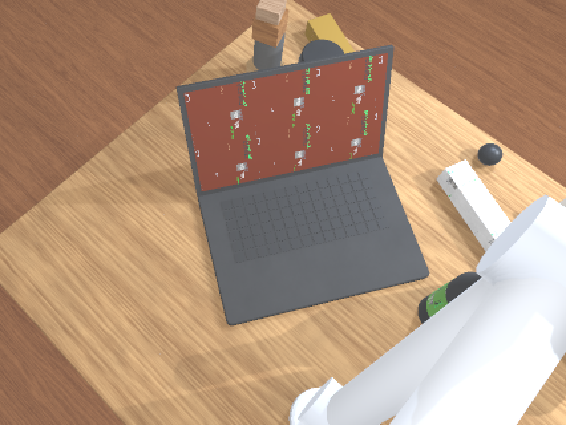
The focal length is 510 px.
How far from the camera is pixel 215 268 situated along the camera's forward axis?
0.817 metres

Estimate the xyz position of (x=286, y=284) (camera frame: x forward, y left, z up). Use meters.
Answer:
(0.819, -0.004, -0.115)

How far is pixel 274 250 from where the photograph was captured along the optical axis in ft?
2.747

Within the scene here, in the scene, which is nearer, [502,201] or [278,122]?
[278,122]

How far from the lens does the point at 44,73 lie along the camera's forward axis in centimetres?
192.3

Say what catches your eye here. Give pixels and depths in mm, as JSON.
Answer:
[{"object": "laptop", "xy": [298, 183], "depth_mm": 888}, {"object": "box", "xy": [473, 202], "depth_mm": 872}, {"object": "block", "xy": [270, 8], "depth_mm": 801}]

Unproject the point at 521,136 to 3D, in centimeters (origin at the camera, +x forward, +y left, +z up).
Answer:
(201.0, -89.6, 29.1)

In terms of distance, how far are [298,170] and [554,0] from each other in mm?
2004

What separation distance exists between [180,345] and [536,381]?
22.75 inches

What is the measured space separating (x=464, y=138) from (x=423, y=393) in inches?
29.76

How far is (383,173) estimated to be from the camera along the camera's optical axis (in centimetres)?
91.2

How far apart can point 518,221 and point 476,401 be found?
0.127 metres

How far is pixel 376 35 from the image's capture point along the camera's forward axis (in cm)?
214.0

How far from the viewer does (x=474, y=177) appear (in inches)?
35.04

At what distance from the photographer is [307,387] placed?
77.6cm

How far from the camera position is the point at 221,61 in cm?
98.7
